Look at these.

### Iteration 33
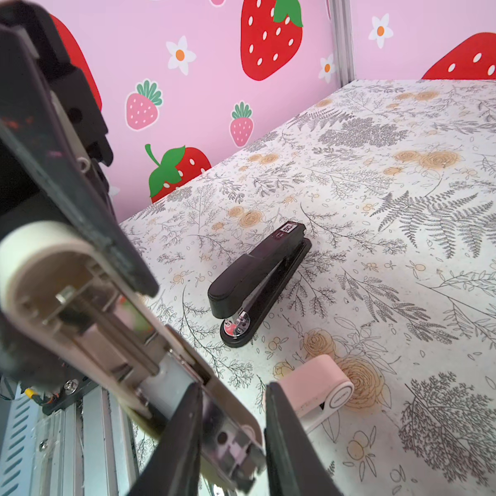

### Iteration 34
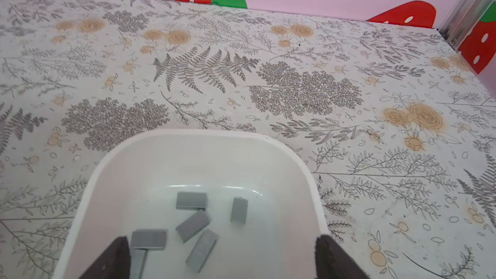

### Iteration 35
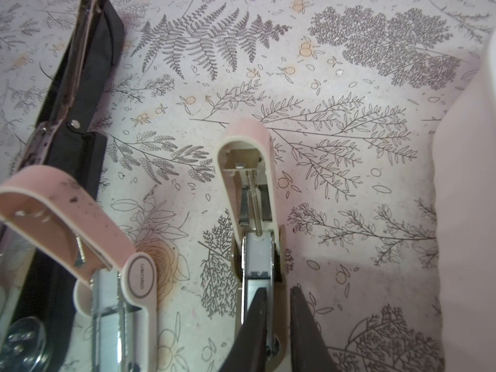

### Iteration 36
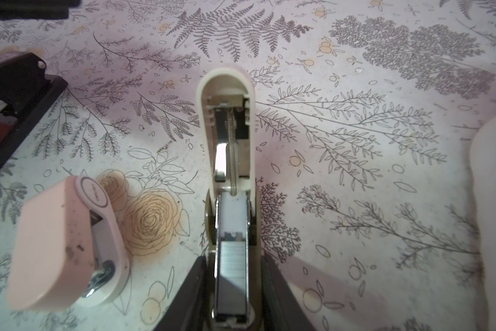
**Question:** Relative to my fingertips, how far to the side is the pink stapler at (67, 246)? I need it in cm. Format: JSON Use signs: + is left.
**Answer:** {"left_cm": 6.8}

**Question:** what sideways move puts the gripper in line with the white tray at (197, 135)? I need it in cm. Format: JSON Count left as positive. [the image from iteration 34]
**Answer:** {"left_cm": 1.9}

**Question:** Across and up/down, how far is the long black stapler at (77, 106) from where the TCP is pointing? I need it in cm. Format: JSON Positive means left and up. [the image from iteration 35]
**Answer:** {"left_cm": 14.8, "up_cm": 6.4}

